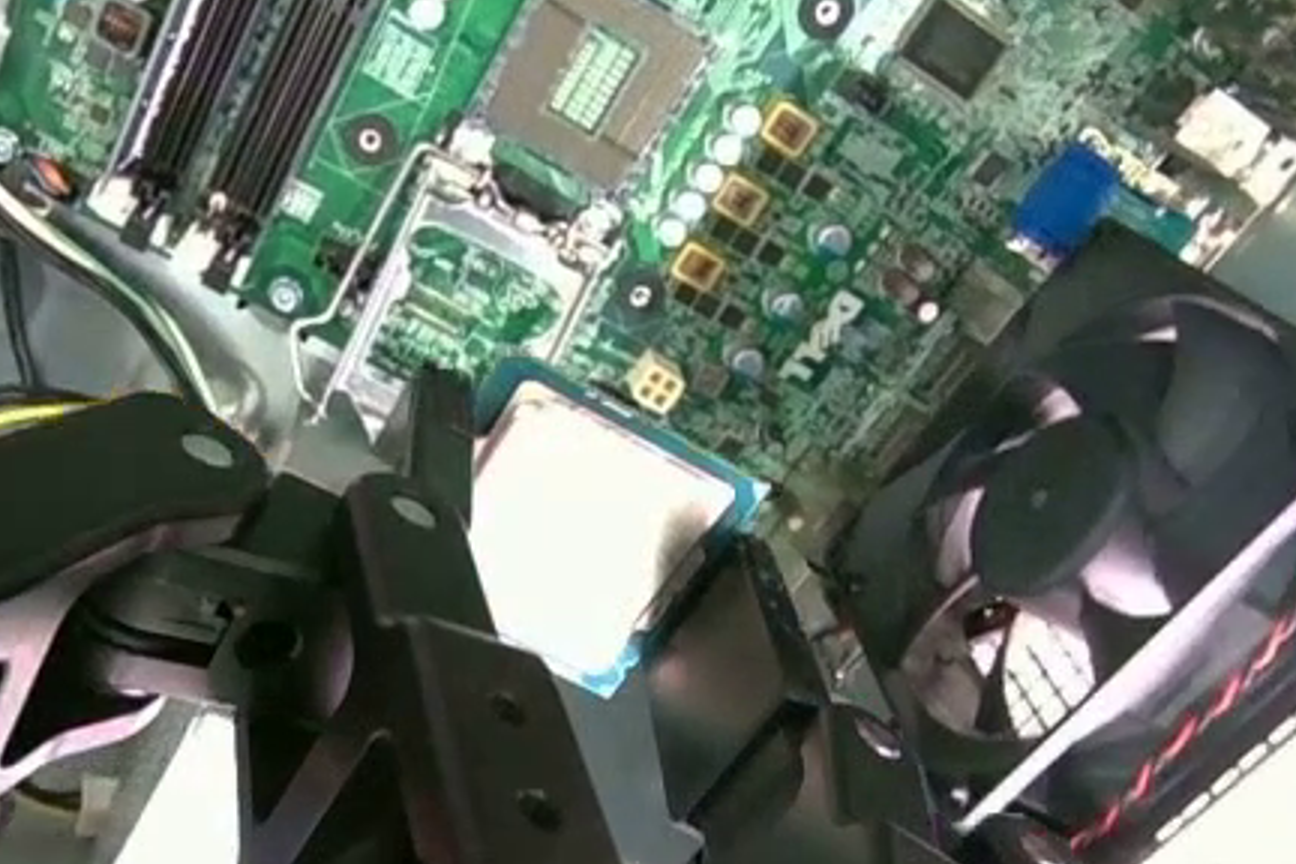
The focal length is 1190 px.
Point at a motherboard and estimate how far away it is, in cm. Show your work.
Pixel: (730, 148)
Endpoints: (73, 181), (1273, 181)
Size in the image = 1273 - 73 = 1200 px
Physical size ~ 26.6 cm
Depth = focal length * physical size / size in the image = 1190 * 26.6 / 1200 = 26.4 cm
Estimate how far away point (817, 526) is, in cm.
30.8
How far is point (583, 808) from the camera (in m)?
0.08
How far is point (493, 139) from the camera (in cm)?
27.4
